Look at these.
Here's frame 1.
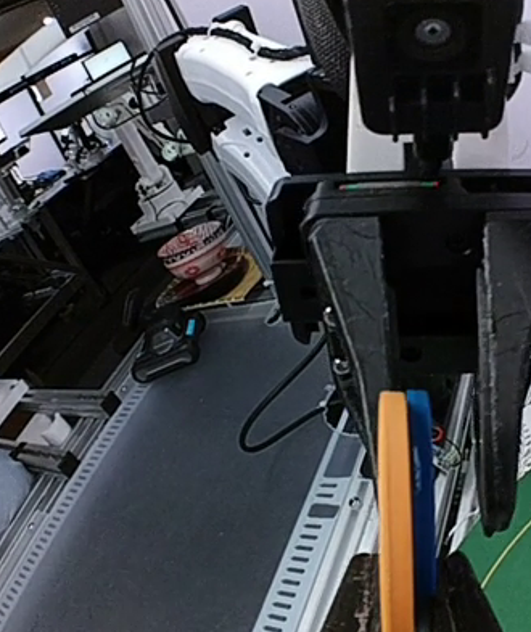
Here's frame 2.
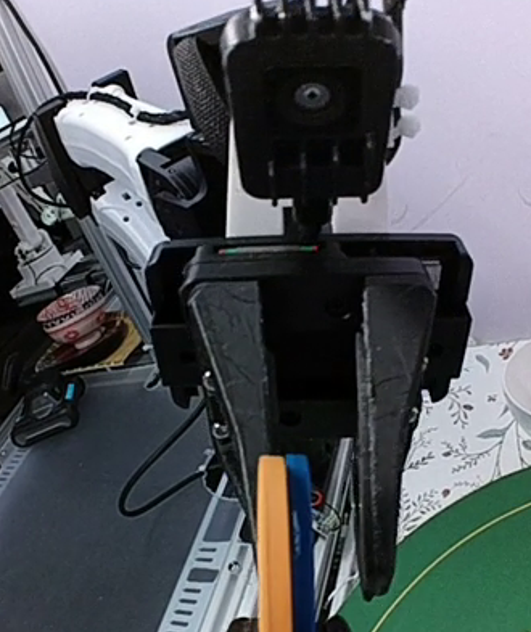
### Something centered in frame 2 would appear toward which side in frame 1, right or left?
right

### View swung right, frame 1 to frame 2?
yes

